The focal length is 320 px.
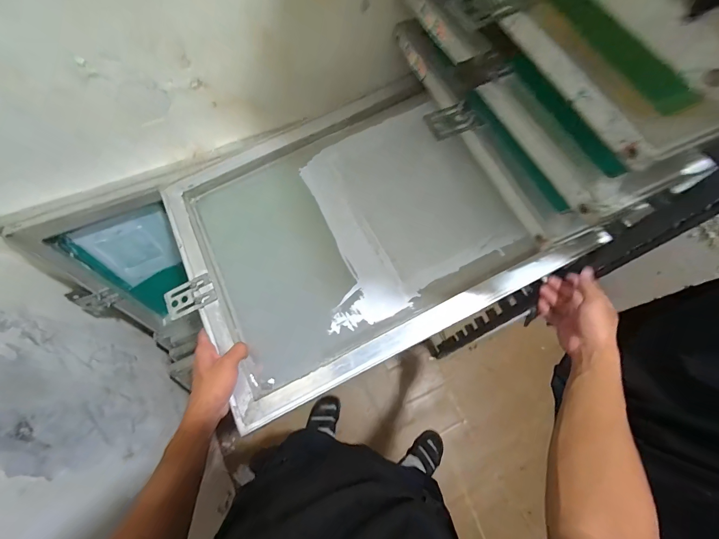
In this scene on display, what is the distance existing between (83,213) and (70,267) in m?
0.149

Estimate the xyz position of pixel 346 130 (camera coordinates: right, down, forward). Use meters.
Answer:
(-0.025, -0.276, 0.631)

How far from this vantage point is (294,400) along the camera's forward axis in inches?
17.96

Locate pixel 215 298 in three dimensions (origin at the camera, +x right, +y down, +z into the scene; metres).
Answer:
(-0.235, 0.048, 0.522)

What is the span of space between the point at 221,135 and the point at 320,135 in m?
0.207

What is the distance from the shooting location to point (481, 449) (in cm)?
128.0

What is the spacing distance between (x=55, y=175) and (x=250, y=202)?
0.468 m

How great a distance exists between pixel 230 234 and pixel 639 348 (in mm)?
1420

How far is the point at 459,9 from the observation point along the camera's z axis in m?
0.451

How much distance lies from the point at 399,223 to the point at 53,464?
2.507 ft

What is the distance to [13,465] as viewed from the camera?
20.43 inches

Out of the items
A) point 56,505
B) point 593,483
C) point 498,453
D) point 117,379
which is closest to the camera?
point 593,483

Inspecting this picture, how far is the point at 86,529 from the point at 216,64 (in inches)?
33.62

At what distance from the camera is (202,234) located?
22.85 inches

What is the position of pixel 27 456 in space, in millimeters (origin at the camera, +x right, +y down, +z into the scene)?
(-566, 318, 542)

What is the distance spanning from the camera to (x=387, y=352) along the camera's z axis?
468mm

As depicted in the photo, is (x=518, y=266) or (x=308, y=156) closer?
(x=518, y=266)

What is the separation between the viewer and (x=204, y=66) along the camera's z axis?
540 millimetres

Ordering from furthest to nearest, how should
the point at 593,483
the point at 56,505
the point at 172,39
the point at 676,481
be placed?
1. the point at 676,481
2. the point at 56,505
3. the point at 172,39
4. the point at 593,483

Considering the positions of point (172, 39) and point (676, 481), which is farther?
point (676, 481)

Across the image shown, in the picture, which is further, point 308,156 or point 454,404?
point 454,404

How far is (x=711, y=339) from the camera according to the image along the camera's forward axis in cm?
97.3

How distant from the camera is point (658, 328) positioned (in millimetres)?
1113
